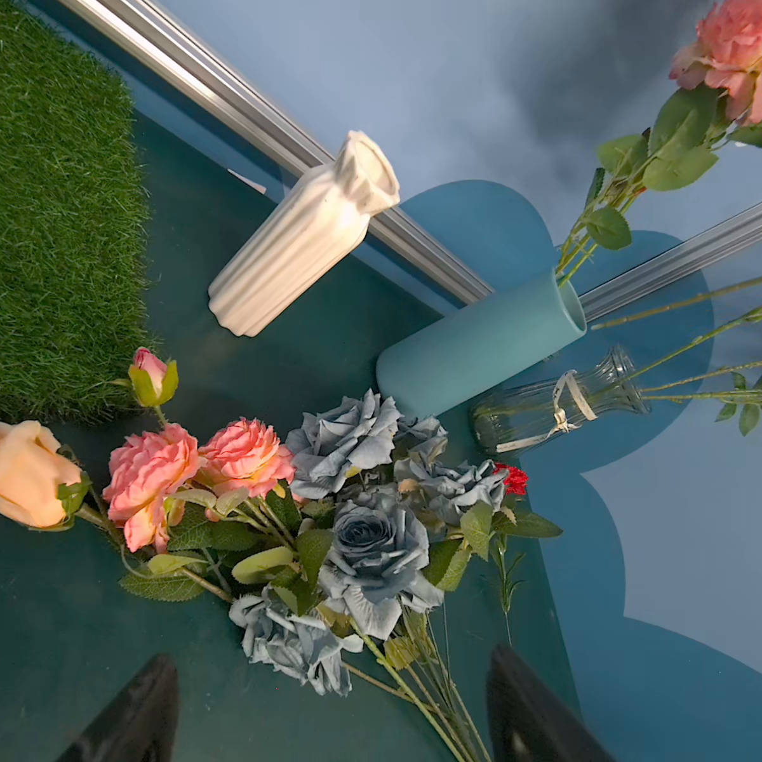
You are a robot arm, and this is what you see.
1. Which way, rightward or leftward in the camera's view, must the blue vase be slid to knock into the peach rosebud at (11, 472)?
leftward
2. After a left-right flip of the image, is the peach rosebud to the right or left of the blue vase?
right
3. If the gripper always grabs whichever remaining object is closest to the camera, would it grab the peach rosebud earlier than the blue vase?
yes
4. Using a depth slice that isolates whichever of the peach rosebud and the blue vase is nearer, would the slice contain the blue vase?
no
